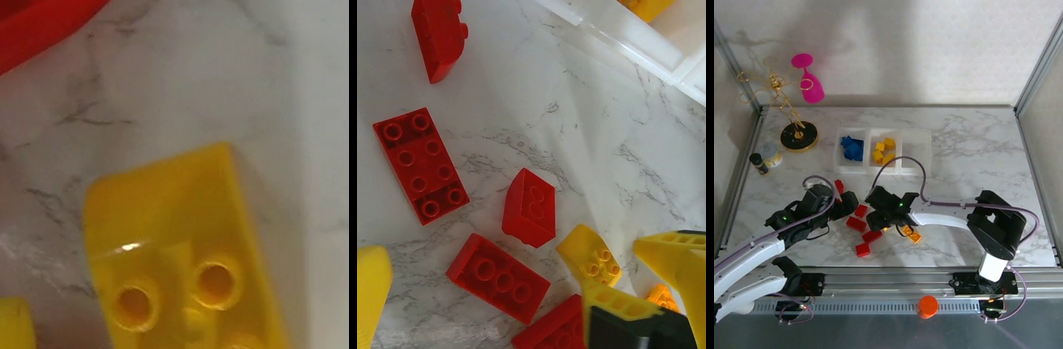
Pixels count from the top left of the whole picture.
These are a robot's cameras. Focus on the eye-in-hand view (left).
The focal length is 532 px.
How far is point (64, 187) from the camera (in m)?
0.123
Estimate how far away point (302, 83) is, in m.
0.117
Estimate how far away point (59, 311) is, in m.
0.124
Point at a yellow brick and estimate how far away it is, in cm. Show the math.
Location: (187, 297)
Edges: (108, 331), (270, 281)
Apparent span = sqrt((270 - 108)^2 + (331 - 281)^2) = 170 px
Real span ≈ 3.2 cm
Distance from the camera = focal length * real span / apparent span = 532 * 3.2 / 170 = 10.0 cm
